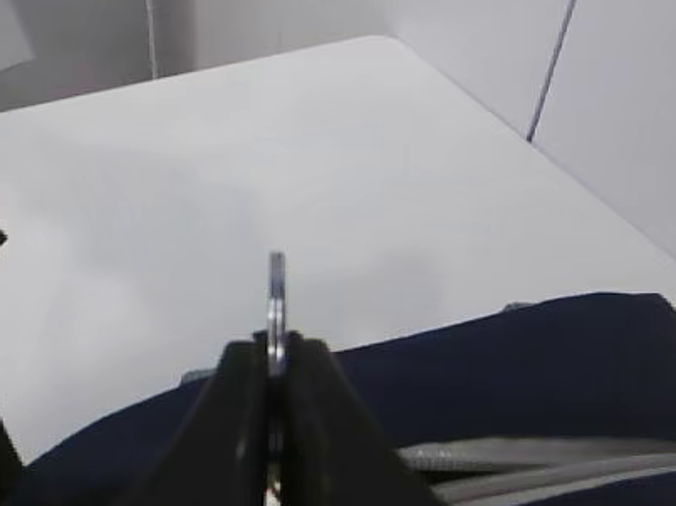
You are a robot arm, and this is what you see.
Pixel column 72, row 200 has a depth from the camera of 576 mm.
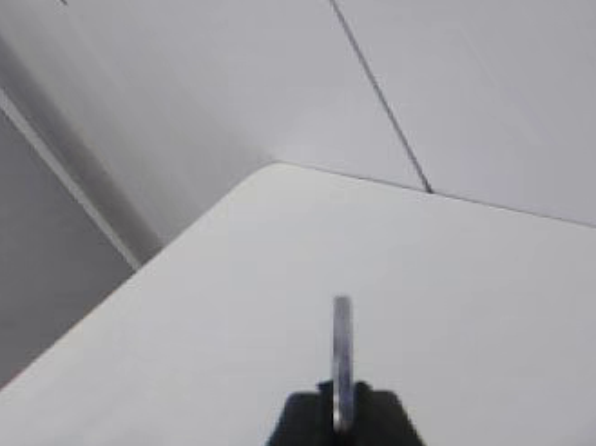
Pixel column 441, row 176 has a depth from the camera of 554 mm.
